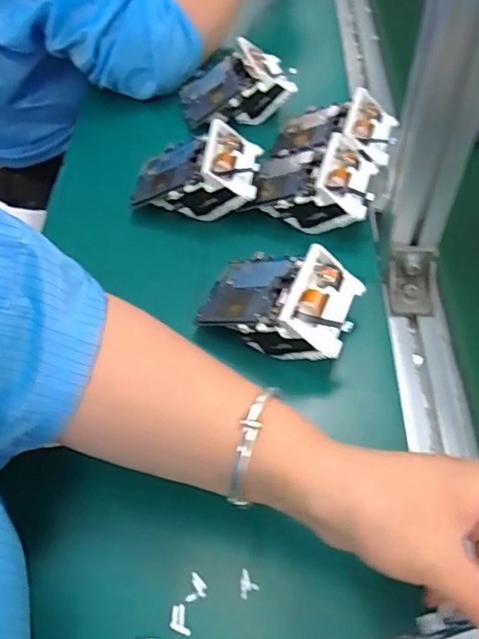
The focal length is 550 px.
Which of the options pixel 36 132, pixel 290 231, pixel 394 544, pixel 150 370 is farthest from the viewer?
pixel 36 132

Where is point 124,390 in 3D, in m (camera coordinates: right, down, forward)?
(-0.059, 0.036, 0.296)

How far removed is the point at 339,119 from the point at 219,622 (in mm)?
414

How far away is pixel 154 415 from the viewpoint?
11.68 inches

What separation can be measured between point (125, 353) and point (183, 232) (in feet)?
0.760

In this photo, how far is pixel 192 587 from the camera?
0.337 m

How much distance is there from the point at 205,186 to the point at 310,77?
353 millimetres

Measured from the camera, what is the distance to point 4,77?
2.404ft

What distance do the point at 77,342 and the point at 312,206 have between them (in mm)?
245

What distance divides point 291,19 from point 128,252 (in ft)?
1.522

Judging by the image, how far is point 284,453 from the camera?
10.72 inches

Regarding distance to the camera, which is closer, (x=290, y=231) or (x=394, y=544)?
(x=394, y=544)

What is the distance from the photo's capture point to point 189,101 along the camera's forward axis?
1.944 feet

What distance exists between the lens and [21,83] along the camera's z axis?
734mm

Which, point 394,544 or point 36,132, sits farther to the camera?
point 36,132

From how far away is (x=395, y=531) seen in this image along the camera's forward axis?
0.243 meters

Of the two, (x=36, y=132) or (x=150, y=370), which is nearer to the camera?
(x=150, y=370)

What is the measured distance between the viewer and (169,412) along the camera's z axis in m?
0.295

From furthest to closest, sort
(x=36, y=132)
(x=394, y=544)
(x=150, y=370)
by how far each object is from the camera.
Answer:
(x=36, y=132)
(x=150, y=370)
(x=394, y=544)

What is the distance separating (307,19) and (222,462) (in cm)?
66.9

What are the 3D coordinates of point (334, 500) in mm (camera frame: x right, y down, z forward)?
(46, 84, 258)

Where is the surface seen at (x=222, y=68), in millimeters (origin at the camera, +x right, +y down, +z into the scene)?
(-16, -271, 585)

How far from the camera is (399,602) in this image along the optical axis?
311 mm
